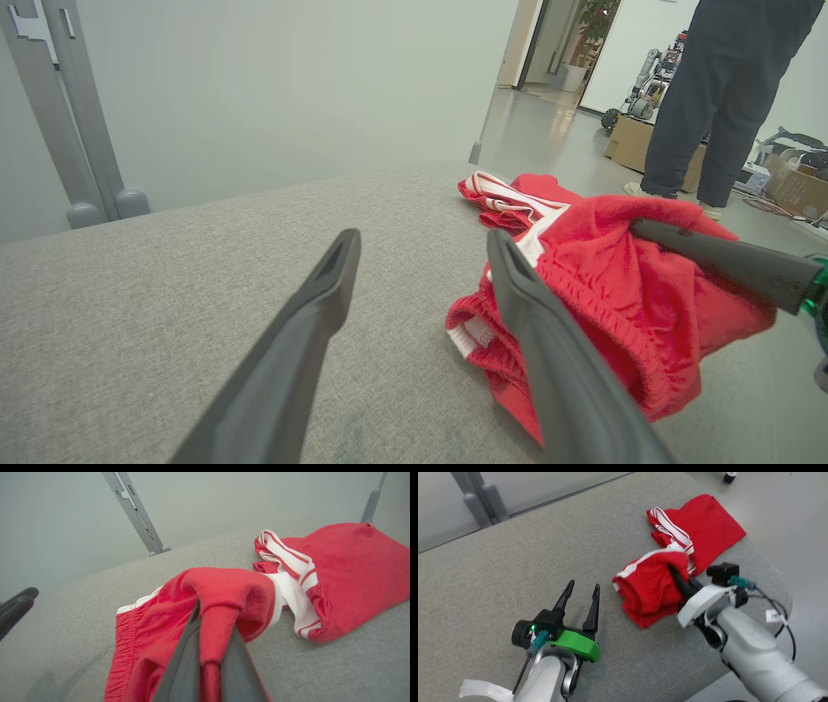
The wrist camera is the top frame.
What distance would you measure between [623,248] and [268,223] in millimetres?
276

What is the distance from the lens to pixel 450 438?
0.518 feet

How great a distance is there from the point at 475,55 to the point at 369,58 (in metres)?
0.357

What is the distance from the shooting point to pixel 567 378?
2.48 inches

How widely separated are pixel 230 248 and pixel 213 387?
0.396ft

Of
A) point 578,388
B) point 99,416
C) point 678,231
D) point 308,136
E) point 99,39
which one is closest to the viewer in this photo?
point 578,388

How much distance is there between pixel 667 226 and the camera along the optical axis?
0.178 m

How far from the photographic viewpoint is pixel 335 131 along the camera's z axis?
716 millimetres

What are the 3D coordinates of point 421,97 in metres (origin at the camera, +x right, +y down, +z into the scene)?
(0.005, -0.322, 0.838)

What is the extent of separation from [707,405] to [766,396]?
6.5cm

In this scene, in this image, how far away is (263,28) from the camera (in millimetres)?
524

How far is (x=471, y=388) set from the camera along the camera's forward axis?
18.3cm

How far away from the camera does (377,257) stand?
0.266 m

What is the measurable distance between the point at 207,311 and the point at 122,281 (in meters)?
0.067

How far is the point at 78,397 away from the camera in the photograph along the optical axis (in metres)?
0.134

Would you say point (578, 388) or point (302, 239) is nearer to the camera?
point (578, 388)

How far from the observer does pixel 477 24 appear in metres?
0.849

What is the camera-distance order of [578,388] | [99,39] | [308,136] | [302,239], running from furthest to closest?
[308,136] > [99,39] > [302,239] > [578,388]

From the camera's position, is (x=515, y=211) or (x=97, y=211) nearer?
(x=515, y=211)

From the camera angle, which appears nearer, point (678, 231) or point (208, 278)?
point (678, 231)

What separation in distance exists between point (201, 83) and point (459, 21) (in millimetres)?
612

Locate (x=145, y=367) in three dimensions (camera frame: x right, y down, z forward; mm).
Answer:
(-140, 77, 153)

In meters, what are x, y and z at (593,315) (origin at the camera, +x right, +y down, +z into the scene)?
(0.081, 0.045, 0.146)
